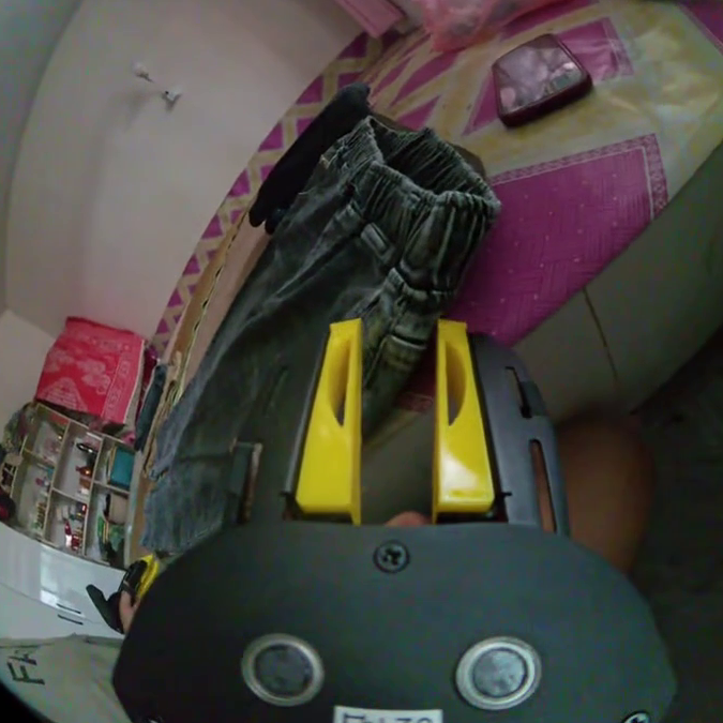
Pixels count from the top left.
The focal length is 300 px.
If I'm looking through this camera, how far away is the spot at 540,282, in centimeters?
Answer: 16.8cm
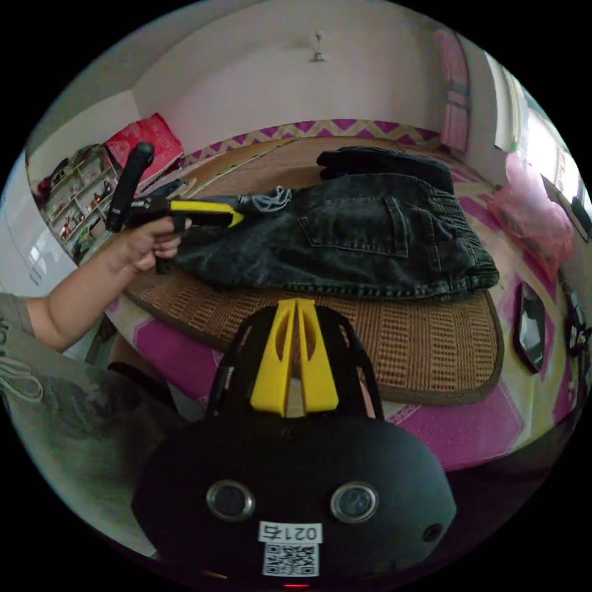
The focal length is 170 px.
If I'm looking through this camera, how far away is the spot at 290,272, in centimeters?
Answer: 26.3cm
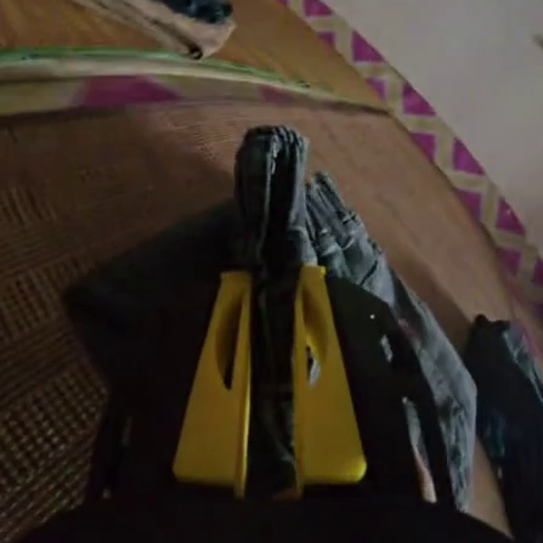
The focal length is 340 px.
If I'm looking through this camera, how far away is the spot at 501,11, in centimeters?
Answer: 128.5cm
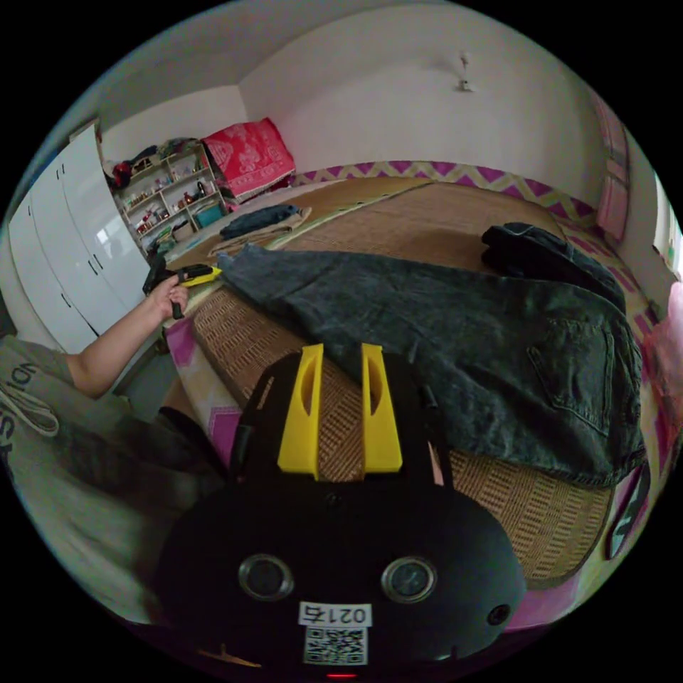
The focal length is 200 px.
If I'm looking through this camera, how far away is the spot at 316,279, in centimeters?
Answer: 44.3cm
